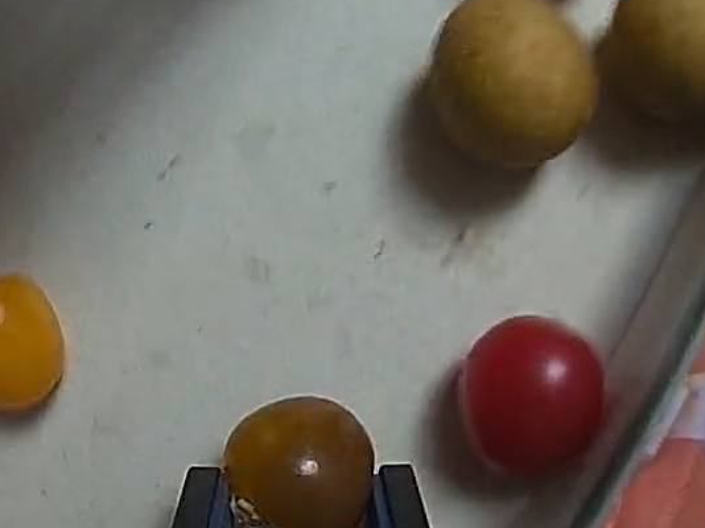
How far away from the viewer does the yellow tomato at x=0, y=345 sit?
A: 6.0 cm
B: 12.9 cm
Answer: B
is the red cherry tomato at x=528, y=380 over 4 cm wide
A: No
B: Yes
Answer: A
